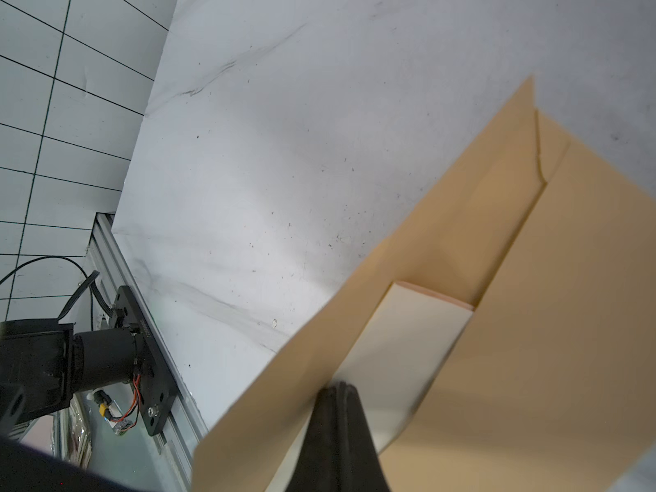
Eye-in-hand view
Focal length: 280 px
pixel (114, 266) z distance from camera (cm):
46.0
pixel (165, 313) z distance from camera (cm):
34.3
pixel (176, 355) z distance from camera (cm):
31.7
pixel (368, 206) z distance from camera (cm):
19.1
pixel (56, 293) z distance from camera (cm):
54.8
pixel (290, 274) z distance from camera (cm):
22.7
